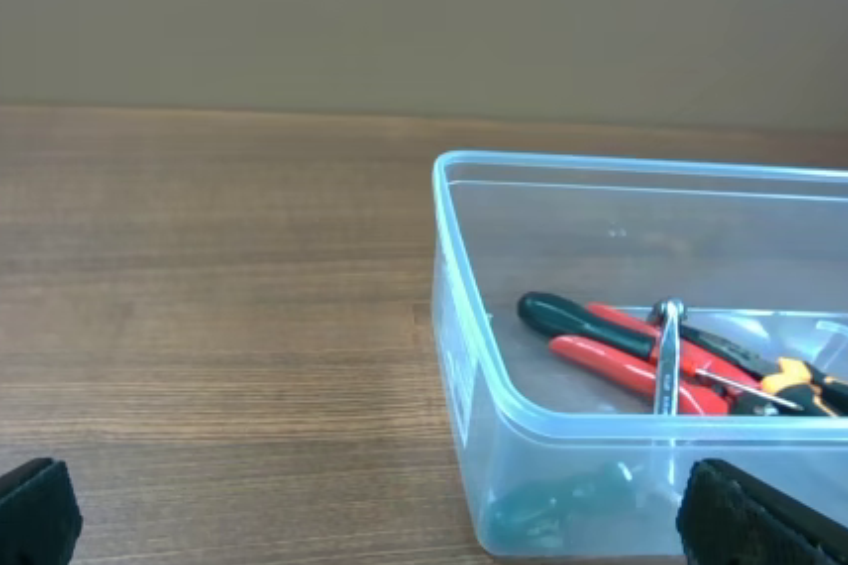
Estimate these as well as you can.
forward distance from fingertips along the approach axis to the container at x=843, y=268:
28 centimeters
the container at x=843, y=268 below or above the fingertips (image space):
Above
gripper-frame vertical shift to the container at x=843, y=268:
Down: 10 centimeters
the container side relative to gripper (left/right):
Right
